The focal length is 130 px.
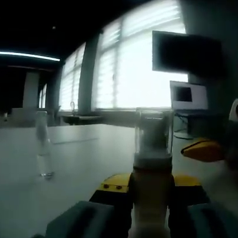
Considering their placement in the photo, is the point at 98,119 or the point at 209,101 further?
the point at 98,119

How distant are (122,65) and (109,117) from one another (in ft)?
2.753

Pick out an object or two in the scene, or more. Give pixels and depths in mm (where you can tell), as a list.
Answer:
- small clear bottle (43, 148)
- monitor (190, 95): 849 mm
- pump bottle (152, 205): 84 mm

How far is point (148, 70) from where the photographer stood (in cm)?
147.8

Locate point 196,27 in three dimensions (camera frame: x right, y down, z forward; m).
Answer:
(0.775, -1.036, 0.906)

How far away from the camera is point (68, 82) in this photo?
3507 mm

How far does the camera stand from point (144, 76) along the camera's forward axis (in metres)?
1.527

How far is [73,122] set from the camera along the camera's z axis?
2.003 meters

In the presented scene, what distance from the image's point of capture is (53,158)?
0.300 metres

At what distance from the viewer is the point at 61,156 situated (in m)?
0.318

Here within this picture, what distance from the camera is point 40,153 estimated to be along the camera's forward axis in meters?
0.194

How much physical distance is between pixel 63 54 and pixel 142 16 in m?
3.409

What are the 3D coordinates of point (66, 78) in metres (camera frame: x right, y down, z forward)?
(-1.730, -1.282, 3.645)

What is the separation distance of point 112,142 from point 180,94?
655 millimetres

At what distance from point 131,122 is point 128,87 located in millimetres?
500

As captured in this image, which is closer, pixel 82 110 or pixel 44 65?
pixel 82 110

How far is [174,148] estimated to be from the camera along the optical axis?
0.389 meters

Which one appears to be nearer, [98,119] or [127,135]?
[127,135]
